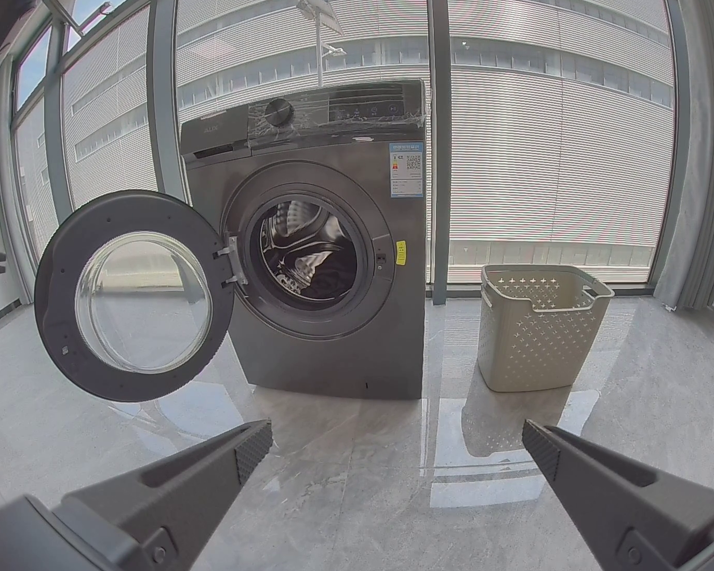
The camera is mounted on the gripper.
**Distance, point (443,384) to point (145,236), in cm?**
90.5

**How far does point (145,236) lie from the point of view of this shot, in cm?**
48.0

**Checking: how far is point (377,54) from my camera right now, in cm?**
98.0

